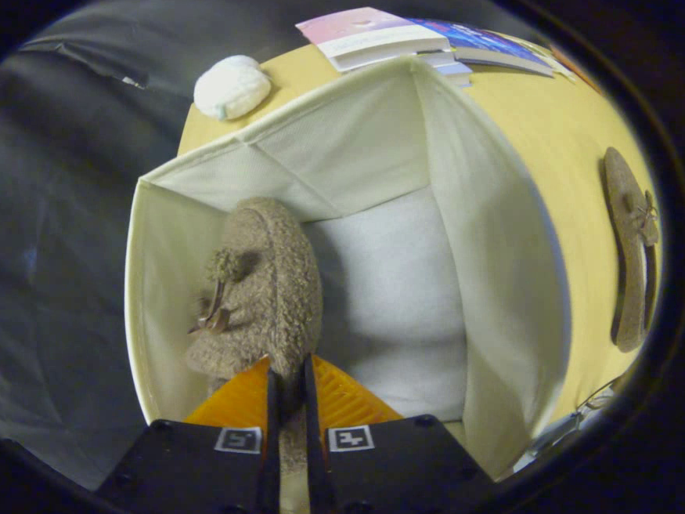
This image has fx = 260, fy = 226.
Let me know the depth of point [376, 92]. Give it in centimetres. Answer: 10cm.
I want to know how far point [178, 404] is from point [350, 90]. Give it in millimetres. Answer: 240mm.
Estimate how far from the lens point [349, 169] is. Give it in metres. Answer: 0.17m.
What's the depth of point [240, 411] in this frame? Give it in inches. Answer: 3in.
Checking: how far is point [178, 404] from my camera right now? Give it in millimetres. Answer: 121mm.
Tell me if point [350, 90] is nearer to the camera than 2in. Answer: No.
